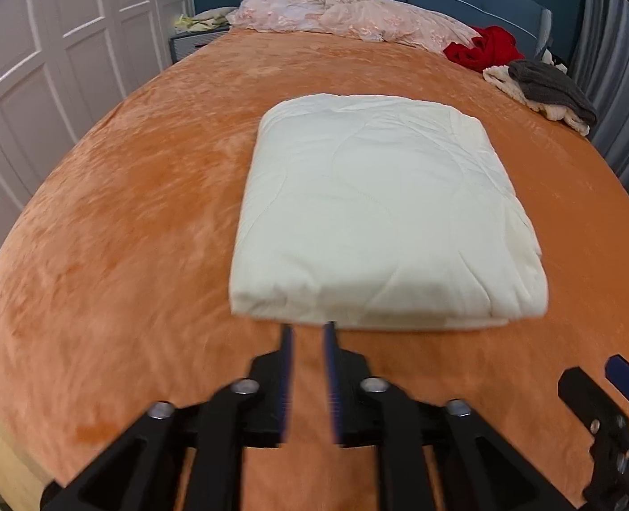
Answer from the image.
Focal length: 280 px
- please estimate depth for the spot at (477,180)
Measure in cm.
- 19.6 cm
- What depth would a depth sensor at the camera report for the spot at (468,305) in cm?
- 17.0 cm
- What's the distance from my viewpoint to the spot at (271,219) in cm?
- 19.1 cm
- 10 cm — is the spot at (501,347) closer than that to the camera? True or false?
- false
- What is the depth value of the spot at (537,343) in cm?
- 21.8 cm
